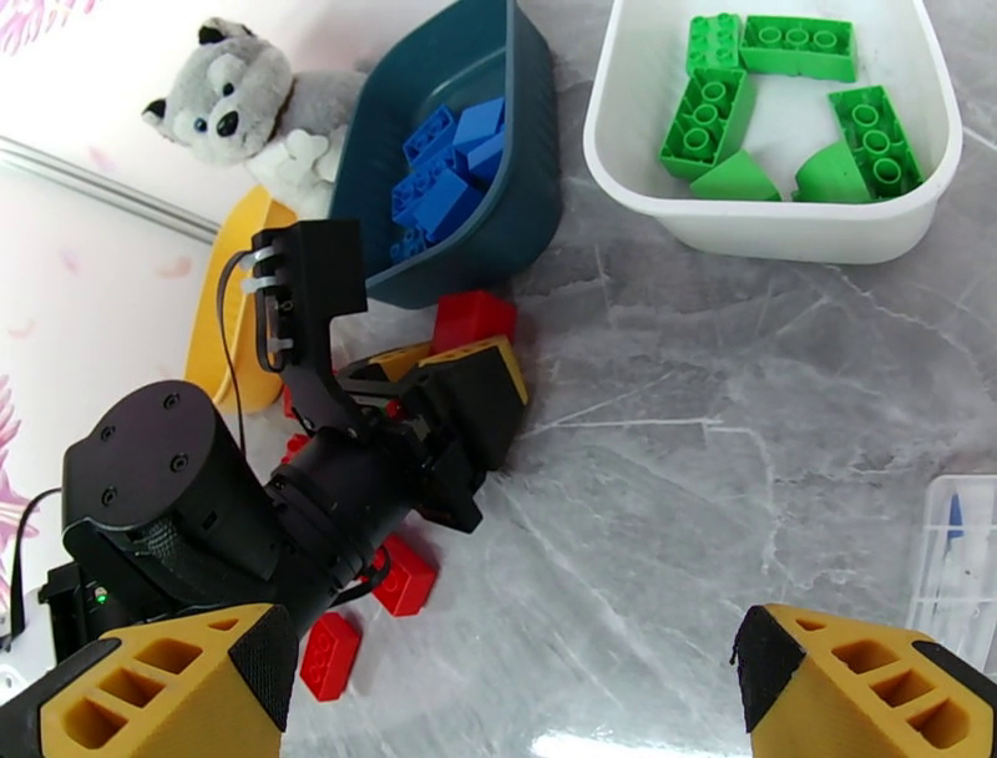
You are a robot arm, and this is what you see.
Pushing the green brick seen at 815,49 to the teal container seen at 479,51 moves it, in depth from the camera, farther
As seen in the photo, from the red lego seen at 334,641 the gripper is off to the right.
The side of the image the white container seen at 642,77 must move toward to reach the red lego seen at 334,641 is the left.
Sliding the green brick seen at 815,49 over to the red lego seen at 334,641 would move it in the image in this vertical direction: down.
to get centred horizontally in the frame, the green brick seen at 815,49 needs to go left.
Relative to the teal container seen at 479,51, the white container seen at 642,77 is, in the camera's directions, 93 mm right, 115 mm down and 138 mm back.
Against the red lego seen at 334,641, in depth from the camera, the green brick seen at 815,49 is closer.
